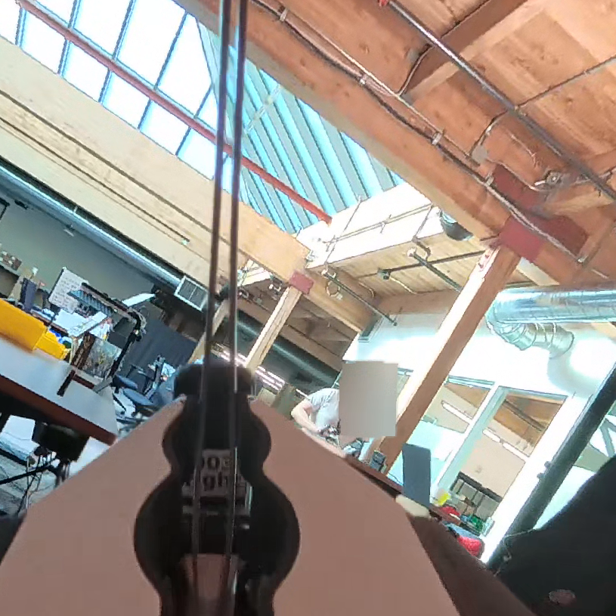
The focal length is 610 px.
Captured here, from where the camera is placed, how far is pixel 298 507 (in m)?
0.093

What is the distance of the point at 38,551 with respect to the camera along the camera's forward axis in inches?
3.03

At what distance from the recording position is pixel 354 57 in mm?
4383

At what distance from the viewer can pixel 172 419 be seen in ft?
0.379

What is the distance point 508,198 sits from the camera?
4680mm
